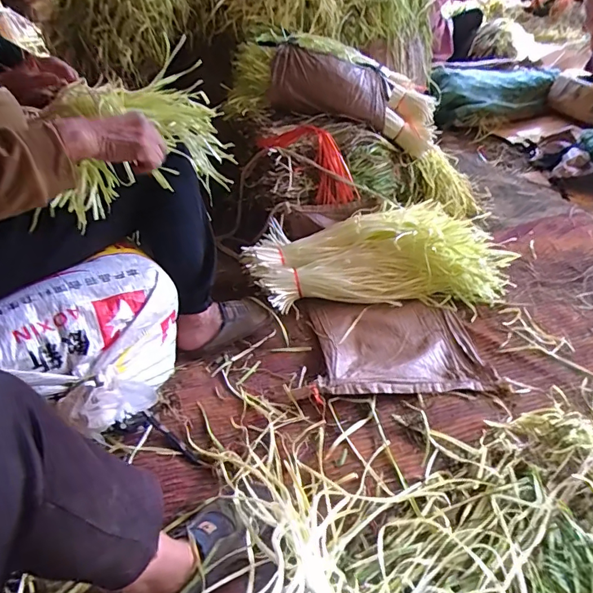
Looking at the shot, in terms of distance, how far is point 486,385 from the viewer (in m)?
0.87

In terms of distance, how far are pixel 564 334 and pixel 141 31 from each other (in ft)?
4.77

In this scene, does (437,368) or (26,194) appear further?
(437,368)

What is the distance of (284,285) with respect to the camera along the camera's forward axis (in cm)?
104.0

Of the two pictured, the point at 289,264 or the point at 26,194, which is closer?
the point at 26,194

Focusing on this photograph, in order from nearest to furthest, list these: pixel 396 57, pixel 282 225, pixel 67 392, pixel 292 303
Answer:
pixel 67 392
pixel 292 303
pixel 282 225
pixel 396 57

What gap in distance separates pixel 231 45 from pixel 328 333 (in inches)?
44.43

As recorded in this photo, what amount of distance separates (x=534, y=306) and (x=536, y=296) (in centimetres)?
4.0

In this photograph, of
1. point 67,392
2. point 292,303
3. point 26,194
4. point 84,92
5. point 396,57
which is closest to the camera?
point 26,194

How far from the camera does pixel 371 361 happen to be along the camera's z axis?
0.93 metres

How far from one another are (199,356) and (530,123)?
1971 millimetres

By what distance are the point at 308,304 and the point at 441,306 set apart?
0.31 metres

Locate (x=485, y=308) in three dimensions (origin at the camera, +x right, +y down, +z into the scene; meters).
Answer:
(0.440, 0.028, 1.037)

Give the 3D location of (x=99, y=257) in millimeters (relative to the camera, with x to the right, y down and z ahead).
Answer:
(-364, -72, 822)

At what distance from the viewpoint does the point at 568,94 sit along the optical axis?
2081 mm

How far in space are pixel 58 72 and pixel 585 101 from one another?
2.13m

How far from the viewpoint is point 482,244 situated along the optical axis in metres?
1.07

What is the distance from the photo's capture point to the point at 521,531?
60.3 centimetres

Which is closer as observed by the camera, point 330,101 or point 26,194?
point 26,194

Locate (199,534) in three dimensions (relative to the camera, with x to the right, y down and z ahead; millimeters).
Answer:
(-130, 319, 597)

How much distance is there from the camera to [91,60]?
1.47m

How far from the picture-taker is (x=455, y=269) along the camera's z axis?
1031 millimetres

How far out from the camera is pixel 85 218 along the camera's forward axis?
75.6 cm
